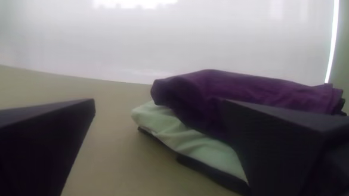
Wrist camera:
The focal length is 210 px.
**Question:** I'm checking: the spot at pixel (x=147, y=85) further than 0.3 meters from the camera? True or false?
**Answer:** true

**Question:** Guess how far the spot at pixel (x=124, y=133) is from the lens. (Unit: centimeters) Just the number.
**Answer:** 34.8

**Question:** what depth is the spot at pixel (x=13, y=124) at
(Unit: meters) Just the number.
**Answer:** 0.046

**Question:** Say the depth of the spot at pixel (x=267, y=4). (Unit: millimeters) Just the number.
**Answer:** 576

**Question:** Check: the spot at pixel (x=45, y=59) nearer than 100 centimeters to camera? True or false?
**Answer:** true

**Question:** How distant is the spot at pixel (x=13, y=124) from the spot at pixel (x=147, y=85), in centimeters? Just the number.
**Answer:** 51.7

